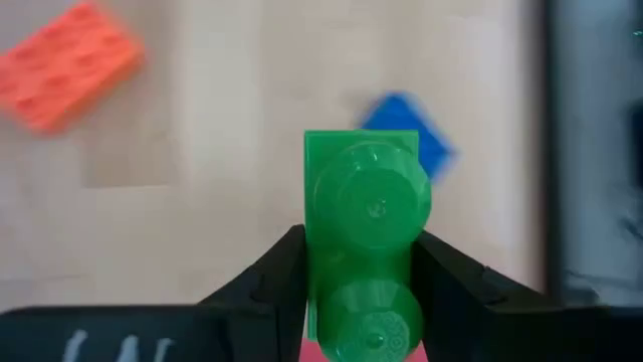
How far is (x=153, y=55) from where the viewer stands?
7.22 inches

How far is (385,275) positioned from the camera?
0.081 m

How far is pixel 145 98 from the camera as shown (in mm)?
182

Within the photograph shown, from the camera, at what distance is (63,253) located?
167 millimetres

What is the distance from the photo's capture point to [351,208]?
74 millimetres

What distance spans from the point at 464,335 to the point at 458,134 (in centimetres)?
22.9

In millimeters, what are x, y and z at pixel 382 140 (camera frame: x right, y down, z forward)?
(16, -12, 90)

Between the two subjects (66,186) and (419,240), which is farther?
(66,186)

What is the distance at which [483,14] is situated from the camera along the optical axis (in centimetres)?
27.7

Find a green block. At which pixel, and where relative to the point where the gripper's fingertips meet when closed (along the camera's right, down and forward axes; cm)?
(368, 240), offset (0.0, -0.5, -3.5)

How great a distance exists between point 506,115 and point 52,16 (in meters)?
0.328

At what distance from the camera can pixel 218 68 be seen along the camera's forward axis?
197 mm

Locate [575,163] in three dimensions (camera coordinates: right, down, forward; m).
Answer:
(0.221, -0.017, 0.281)

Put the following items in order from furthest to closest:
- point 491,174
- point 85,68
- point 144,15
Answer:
point 491,174 → point 144,15 → point 85,68

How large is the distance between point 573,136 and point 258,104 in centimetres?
27.1

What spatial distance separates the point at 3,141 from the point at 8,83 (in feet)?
0.106

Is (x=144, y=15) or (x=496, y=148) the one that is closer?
(x=144, y=15)

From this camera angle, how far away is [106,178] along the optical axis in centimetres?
17.4
